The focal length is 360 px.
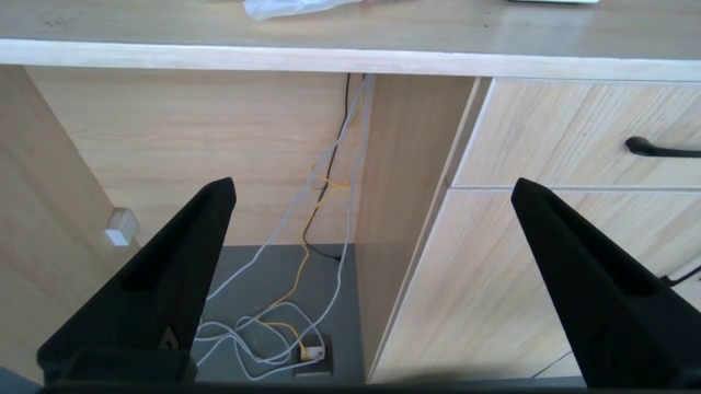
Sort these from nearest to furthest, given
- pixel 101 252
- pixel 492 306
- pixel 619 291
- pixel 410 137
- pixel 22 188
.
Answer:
pixel 619 291
pixel 410 137
pixel 492 306
pixel 22 188
pixel 101 252

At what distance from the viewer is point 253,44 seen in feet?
0.801

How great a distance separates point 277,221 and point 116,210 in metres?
0.475

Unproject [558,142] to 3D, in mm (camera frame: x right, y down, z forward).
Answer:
(198, -59, 337)

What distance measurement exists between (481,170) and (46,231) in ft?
3.068

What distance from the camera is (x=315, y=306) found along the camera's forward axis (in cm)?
111.1

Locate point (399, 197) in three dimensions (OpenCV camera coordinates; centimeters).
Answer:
(7.9, -1.2, 56.8)

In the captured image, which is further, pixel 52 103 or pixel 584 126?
pixel 52 103

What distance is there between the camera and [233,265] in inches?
46.51

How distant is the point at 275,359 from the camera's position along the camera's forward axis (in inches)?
40.16

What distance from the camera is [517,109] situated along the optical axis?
0.986 ft

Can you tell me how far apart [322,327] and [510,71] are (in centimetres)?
96.1

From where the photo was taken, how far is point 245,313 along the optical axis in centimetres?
108.9

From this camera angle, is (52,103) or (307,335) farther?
(307,335)

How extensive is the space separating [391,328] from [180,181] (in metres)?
0.720

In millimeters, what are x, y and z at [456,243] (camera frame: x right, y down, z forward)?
(140, 50, 468)

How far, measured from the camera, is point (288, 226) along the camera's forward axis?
116.7cm

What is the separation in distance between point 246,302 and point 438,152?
908mm

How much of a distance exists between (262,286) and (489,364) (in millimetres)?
685

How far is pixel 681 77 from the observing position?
283 mm

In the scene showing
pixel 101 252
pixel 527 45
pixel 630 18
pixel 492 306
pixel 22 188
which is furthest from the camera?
pixel 101 252

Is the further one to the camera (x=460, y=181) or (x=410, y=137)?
(x=410, y=137)

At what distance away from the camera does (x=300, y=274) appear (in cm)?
117.0
